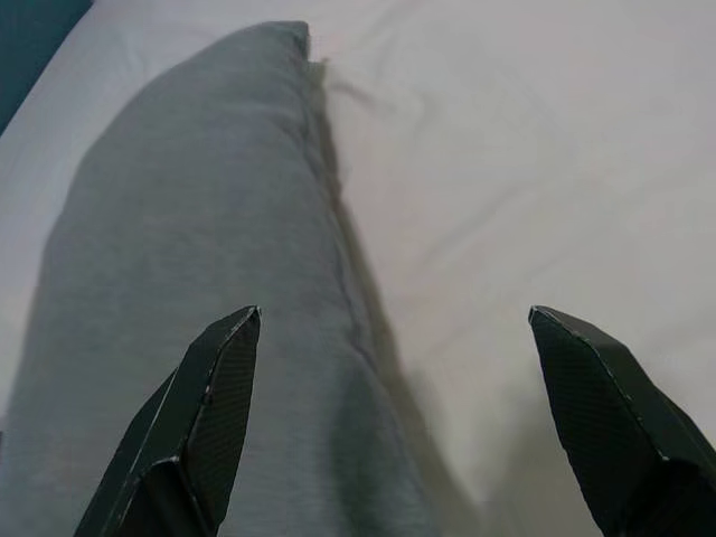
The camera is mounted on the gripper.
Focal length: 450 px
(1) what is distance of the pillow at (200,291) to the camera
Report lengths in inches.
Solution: The pillow at (200,291) sits about 8.0 in away.
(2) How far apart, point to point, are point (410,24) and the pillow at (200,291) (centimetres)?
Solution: Somewhere around 31.2 cm.
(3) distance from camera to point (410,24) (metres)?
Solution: About 0.392 m from the camera.
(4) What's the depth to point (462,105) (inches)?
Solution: The depth is 12.2 in.
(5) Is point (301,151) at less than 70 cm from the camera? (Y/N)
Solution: Y.
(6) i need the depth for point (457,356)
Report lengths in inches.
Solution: Looks like 8.9 in.
